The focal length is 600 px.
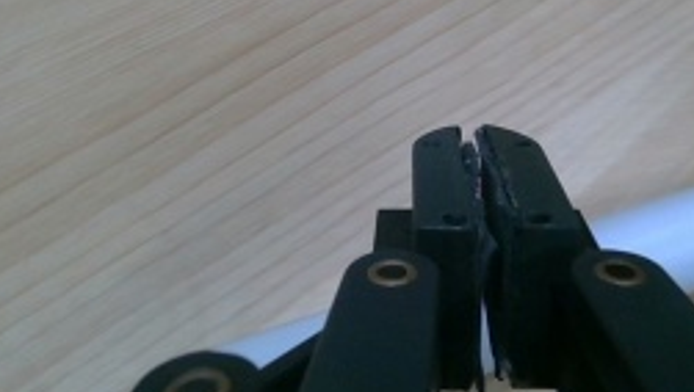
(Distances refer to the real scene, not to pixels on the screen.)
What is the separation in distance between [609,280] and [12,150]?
172 millimetres

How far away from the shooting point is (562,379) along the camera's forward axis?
7.6 centimetres

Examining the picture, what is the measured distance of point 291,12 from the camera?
0.195 meters

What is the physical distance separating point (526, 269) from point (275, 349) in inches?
3.04

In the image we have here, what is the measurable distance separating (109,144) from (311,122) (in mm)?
58

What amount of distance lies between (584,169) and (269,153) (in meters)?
0.091

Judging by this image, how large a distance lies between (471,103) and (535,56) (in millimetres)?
27

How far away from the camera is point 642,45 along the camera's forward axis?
0.181 meters

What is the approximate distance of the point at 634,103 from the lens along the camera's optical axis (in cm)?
17.3

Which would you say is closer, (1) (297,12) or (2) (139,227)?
(2) (139,227)

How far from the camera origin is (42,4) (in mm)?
204

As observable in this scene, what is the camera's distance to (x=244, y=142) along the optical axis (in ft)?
0.583

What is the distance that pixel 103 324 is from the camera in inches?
6.34

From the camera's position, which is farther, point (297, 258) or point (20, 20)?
point (20, 20)

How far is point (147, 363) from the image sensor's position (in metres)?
0.156

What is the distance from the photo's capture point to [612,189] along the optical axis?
16.3 cm

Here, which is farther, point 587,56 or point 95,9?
point 95,9

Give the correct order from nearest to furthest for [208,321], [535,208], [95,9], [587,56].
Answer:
[535,208] → [208,321] → [587,56] → [95,9]

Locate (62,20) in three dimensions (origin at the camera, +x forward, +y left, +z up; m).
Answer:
(0.200, 0.092, 0.057)

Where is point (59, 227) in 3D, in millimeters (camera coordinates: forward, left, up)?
(172, 77, -8)

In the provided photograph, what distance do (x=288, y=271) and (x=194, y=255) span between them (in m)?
0.026

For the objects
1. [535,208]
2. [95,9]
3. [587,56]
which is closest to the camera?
[535,208]

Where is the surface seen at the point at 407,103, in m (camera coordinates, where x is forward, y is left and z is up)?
(0.179, -0.019, 0.028)
